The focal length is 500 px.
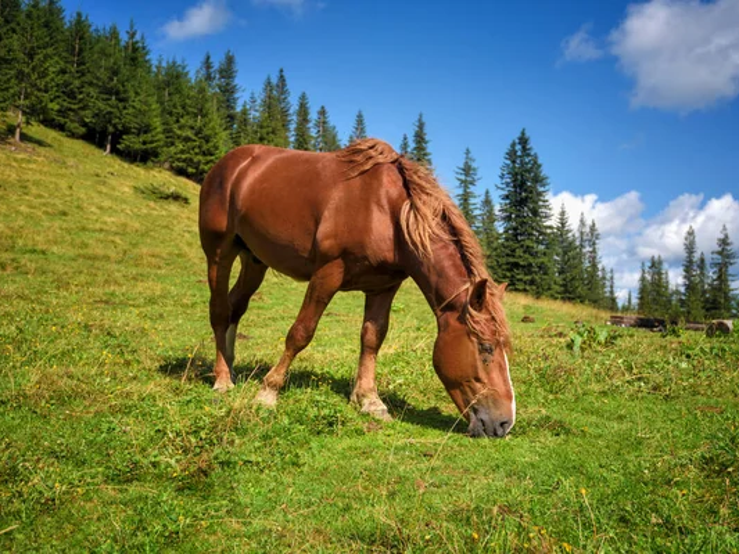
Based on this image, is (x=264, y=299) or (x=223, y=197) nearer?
(x=223, y=197)

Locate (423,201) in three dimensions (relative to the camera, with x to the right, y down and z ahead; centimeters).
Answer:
(56, -78, 512)

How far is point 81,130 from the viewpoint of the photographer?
55949 mm

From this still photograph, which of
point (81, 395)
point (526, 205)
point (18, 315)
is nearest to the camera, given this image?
point (81, 395)

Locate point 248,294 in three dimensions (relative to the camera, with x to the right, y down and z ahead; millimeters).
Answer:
(-1671, 240, 7045)

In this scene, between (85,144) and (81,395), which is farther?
(85,144)

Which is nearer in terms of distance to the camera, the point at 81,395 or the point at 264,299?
the point at 81,395

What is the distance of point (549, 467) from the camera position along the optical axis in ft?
12.9

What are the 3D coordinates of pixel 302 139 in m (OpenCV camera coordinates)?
(-9.21, -19.22, 70.27)

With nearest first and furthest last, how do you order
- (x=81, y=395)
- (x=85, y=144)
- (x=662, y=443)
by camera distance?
(x=662, y=443) → (x=81, y=395) → (x=85, y=144)

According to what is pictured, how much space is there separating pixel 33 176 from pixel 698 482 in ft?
125

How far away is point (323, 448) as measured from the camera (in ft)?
14.4

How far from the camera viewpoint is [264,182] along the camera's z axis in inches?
242

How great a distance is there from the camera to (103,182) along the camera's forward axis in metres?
39.6

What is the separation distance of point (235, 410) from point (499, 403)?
237 centimetres

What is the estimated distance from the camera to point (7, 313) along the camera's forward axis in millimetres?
10313

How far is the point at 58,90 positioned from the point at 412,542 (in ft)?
218

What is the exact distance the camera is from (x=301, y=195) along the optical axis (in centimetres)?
569

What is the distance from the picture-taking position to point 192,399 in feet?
17.0

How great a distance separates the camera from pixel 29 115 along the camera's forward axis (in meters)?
47.5

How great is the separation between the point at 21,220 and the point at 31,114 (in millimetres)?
31568

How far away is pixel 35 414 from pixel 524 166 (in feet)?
140

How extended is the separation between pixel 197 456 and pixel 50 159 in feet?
149
